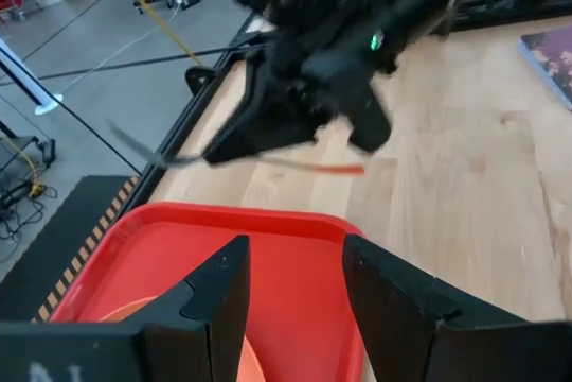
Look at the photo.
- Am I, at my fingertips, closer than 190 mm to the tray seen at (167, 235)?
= nope
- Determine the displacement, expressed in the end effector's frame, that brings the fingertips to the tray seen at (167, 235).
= 147 mm left, 161 mm down, 332 mm forward
